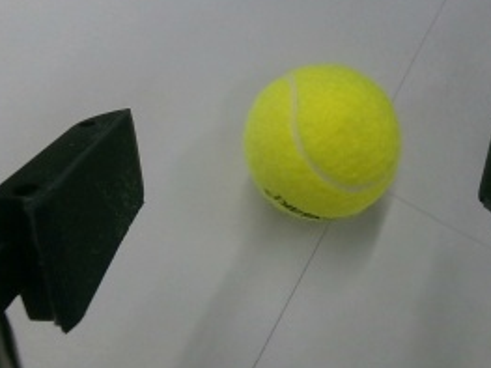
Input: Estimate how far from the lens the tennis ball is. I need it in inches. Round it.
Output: around 6 inches
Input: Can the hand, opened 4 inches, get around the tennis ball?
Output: yes
